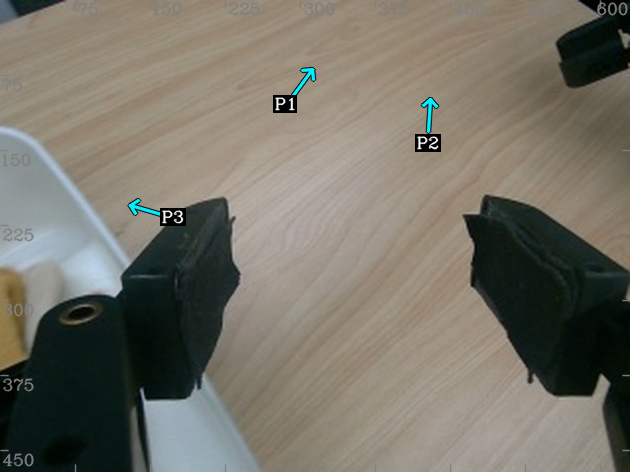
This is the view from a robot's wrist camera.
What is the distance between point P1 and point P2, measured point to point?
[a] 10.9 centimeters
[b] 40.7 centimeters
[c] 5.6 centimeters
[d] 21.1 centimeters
a
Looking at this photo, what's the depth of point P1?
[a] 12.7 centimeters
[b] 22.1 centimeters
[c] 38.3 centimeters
c
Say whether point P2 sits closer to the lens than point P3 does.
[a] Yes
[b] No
b
